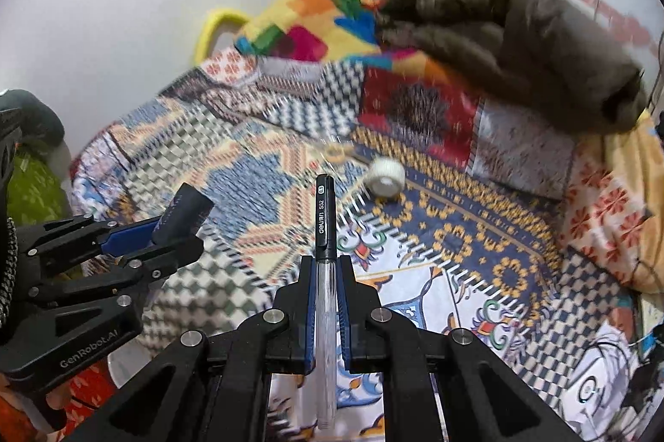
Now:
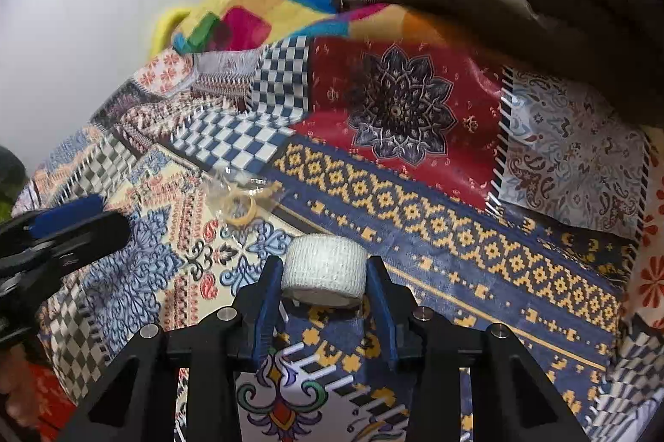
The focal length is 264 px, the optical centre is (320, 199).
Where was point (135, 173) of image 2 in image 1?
[235, 134]
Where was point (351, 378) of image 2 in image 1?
[397, 229]
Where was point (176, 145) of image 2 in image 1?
[271, 120]
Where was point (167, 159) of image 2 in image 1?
[266, 127]
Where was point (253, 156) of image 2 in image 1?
[336, 132]
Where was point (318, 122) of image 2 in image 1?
[367, 119]
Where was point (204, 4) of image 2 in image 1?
[266, 16]
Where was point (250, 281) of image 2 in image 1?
[344, 189]
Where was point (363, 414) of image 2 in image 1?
[404, 247]
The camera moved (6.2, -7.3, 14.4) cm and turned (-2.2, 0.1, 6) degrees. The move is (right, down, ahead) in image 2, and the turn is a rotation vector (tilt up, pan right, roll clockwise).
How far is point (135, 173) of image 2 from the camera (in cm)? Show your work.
In image 1: (235, 134)
Lens distortion: too large to triangulate
Estimated depth: about 23.5 cm
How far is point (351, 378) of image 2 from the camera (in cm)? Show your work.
In image 1: (397, 229)
Lens distortion: too large to triangulate
Estimated depth: about 10.4 cm
